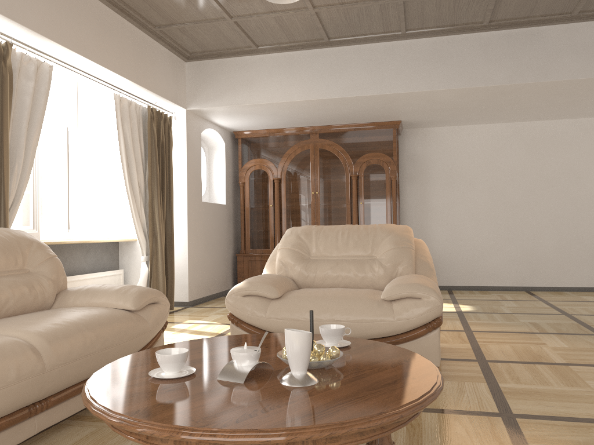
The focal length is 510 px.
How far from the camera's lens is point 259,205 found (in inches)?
287

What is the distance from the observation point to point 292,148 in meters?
7.17

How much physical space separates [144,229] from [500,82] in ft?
13.0

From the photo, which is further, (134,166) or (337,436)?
(134,166)

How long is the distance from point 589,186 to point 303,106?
3.98 m

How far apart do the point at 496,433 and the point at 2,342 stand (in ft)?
6.49

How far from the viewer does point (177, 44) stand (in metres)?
5.53

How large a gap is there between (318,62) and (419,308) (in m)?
3.58

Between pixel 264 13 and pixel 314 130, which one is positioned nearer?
pixel 264 13

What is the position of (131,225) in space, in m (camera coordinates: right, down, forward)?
(-1.93, 0.04, 6.03)

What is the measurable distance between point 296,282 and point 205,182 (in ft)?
12.5

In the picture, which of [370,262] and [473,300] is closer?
[370,262]

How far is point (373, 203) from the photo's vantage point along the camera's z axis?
22.7ft

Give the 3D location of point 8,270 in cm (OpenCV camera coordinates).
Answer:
(-147, 25, 262)

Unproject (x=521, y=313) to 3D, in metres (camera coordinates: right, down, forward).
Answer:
(2.25, 0.91, 5.15)

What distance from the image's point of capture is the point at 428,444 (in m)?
2.03

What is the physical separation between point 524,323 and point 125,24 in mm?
4558

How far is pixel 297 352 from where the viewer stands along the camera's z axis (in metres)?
1.54

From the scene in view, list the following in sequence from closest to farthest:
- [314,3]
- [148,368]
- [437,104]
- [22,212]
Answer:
[148,368], [22,212], [314,3], [437,104]

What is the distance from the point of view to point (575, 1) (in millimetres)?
4663

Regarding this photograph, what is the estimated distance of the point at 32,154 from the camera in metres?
3.84

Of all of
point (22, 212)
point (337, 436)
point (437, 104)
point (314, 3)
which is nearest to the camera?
point (337, 436)

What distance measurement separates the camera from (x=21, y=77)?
3.78m
